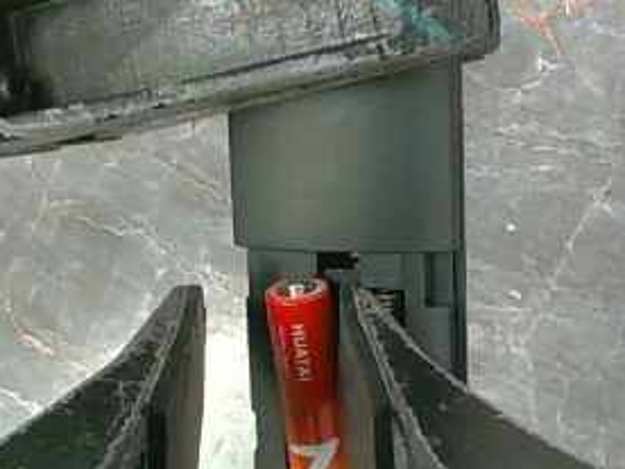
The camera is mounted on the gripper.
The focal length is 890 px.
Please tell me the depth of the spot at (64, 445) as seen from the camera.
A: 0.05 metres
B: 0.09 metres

B

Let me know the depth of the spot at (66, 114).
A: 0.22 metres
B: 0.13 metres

B

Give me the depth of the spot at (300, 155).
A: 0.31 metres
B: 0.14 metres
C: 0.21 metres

B

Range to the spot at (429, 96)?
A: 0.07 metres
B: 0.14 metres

B

